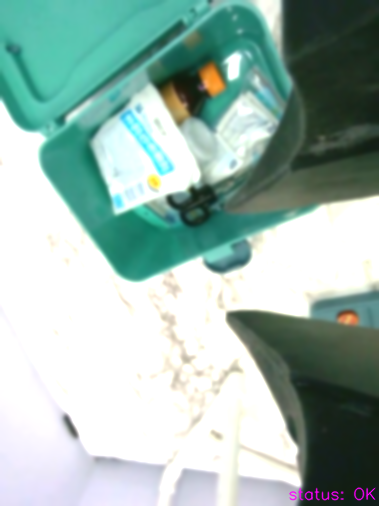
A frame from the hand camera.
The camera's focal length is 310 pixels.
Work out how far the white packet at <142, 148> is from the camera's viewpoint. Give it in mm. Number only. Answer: 310
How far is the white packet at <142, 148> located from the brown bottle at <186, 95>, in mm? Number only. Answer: 67
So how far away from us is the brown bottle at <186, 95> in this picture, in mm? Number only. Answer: 301
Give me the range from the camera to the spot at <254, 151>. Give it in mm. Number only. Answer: 314
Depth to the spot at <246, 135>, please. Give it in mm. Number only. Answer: 309
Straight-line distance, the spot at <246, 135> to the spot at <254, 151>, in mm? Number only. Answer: 18
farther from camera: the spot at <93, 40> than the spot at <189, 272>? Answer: no
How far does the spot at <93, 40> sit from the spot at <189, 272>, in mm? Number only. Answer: 294
